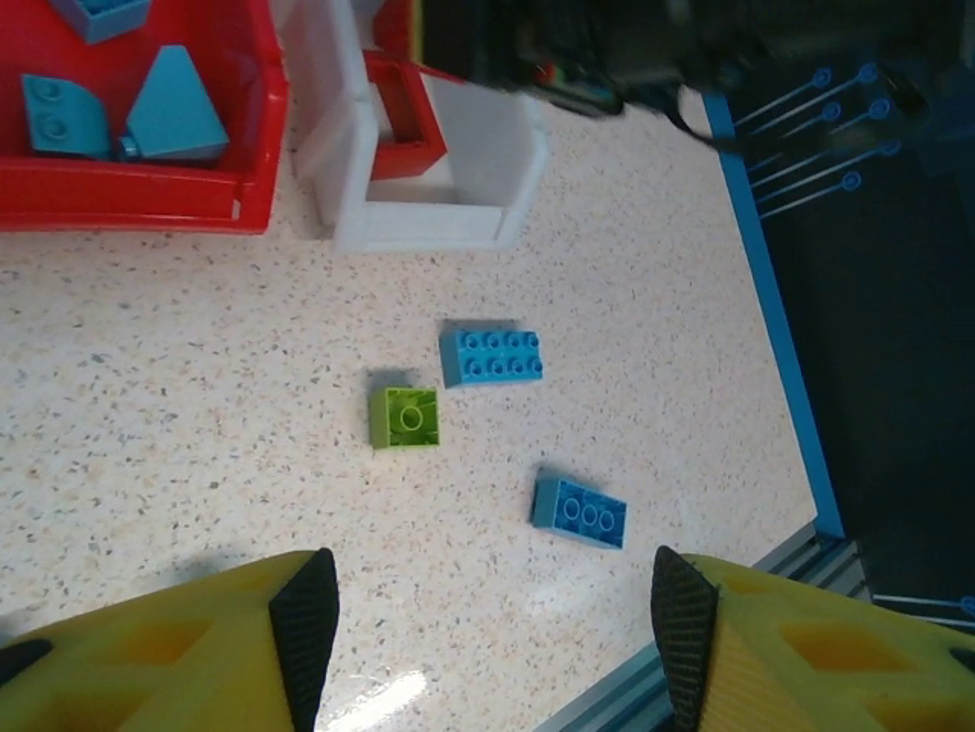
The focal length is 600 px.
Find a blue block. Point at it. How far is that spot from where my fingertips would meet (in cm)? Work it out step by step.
Where the fingertips would meet: at (495, 583), depth ≈ 9.3 cm
Blue block: at (573, 511), depth ≈ 37.3 cm
Forward = object depth - fingertip depth = 37.3 - 9.3 = 28.0 cm
Right of the fingertips ≈ 5.3 cm
Down from the fingertips ≈ 5.8 cm
Distance = √(forward² + right² + down²) = √(28.0² + 5.3² + 5.8²) = 29.1 cm
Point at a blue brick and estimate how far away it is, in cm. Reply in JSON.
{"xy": [66, 115], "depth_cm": 23.8}
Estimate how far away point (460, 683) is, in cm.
32.6
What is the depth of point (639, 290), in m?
0.492
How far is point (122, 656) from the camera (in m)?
0.064
